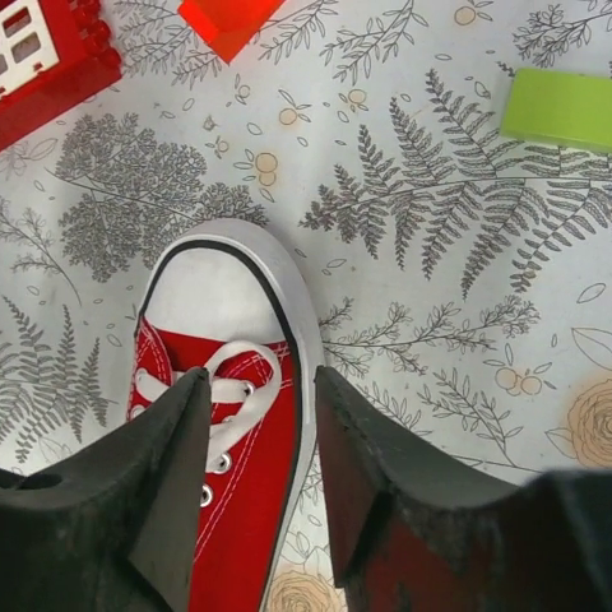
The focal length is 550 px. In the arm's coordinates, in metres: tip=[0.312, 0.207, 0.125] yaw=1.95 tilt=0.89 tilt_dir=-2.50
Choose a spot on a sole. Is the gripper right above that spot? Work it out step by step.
Sole: at (230, 232)
Going straight down, the gripper lands at: (342, 343)
Offset right in the picture ≈ -0.040 m
Offset up in the picture ≈ 0.050 m
Picture right, in the arm's axes = (cos(yaw), sin(yaw)) = (cos(1.95), sin(1.95)) = (-0.370, 0.929)
Picture up, in the arm's axes = (-sin(yaw), cos(yaw)) = (-0.929, -0.370)
Move = offset right * picture right + offset up * picture up = -0.040 * (-0.370, 0.929) + 0.050 * (-0.929, -0.370) = (-0.032, -0.056) m
Target = tip + move = (0.312, 0.207) + (-0.032, -0.056) = (0.280, 0.151) m
Length of the move = sqrt((-0.032)^2 + (-0.056)^2) = 0.064 m
Lined up (within 0.02 m)? 0.064 >= 0.02, so no
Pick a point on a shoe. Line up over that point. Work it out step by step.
Shoe: at (226, 315)
Going straight down, the gripper lands at: (342, 343)
Offset right in the picture ≈ -0.041 m
Offset up in the picture ≈ 0.015 m
Picture right, in the arm's axes = (cos(yaw), sin(yaw)) = (cos(1.95), sin(1.95)) = (-0.370, 0.929)
Picture up, in the arm's axes = (-sin(yaw), cos(yaw)) = (-0.929, -0.370)
Move = offset right * picture right + offset up * picture up = -0.041 * (-0.370, 0.929) + 0.015 * (-0.929, -0.370) = (0.001, -0.044) m
Target = tip + move = (0.312, 0.207) + (0.001, -0.044) = (0.313, 0.163) m
Length of the move = sqrt(0.001^2 + (-0.044)^2) = 0.044 m
Lined up already (within 0.02 m)? 0.044 >= 0.02, so no
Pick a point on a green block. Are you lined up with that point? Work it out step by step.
Green block: at (579, 111)
Going straight down, the gripper lands at: (342, 343)
Offset right in the picture ≈ 0.099 m
Offset up in the picture ≈ 0.096 m
Picture right, in the arm's axes = (cos(yaw), sin(yaw)) = (cos(1.95), sin(1.95)) = (-0.370, 0.929)
Picture up, in the arm's axes = (-sin(yaw), cos(yaw)) = (-0.929, -0.370)
Move = offset right * picture right + offset up * picture up = 0.099 * (-0.370, 0.929) + 0.096 * (-0.929, -0.370) = (-0.126, 0.056) m
Target = tip + move = (0.312, 0.207) + (-0.126, 0.056) = (0.186, 0.263) m
Length of the move = sqrt((-0.126)^2 + 0.056^2) = 0.138 m
Lined up (within 0.02 m)? 0.138 >= 0.02, so no
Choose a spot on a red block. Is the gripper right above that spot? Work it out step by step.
Red block: at (17, 56)
Going straight down, the gripper lands at: (342, 343)
Offset right in the picture ≈ -0.155 m
Offset up in the picture ≈ 0.144 m
Picture right, in the arm's axes = (cos(yaw), sin(yaw)) = (cos(1.95), sin(1.95)) = (-0.370, 0.929)
Picture up, in the arm's axes = (-sin(yaw), cos(yaw)) = (-0.929, -0.370)
Move = offset right * picture right + offset up * picture up = -0.155 * (-0.370, 0.929) + 0.144 * (-0.929, -0.370) = (-0.076, -0.197) m
Target = tip + move = (0.312, 0.207) + (-0.076, -0.197) = (0.236, 0.010) m
Length of the move = sqrt((-0.076)^2 + (-0.197)^2) = 0.211 m
Lined up (within 0.02 m)? 0.211 >= 0.02, so no
